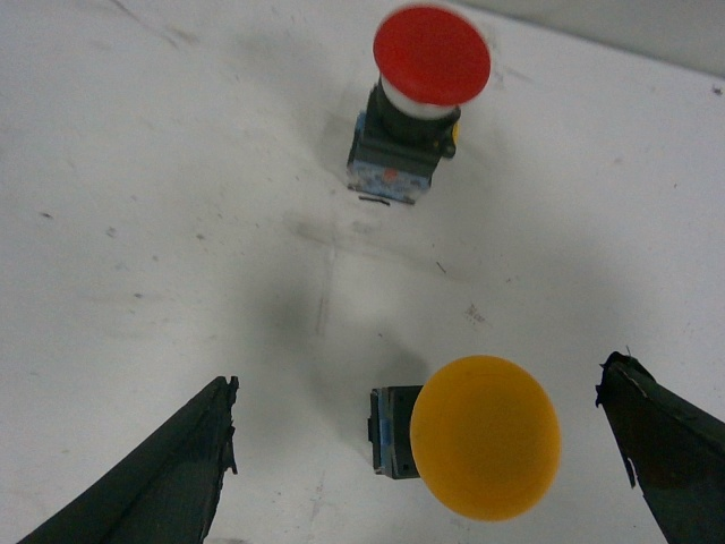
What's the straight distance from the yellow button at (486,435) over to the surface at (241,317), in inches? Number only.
4.4
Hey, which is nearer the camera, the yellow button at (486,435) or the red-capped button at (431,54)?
yellow button
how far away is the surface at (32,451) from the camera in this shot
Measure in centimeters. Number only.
15.7
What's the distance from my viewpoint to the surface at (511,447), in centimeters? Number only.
10.6
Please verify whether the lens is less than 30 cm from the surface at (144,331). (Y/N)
Y
